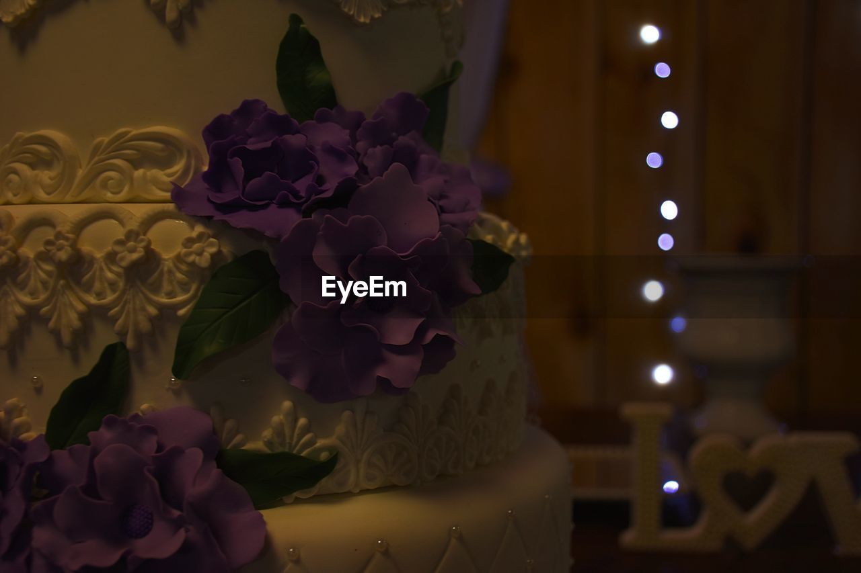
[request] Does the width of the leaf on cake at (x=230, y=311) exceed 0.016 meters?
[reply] yes
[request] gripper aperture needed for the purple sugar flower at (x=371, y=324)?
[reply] 8.8 centimeters
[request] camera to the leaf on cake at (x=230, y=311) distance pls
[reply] 44.9 centimeters
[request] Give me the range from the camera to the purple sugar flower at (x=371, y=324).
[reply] 44.8 centimeters
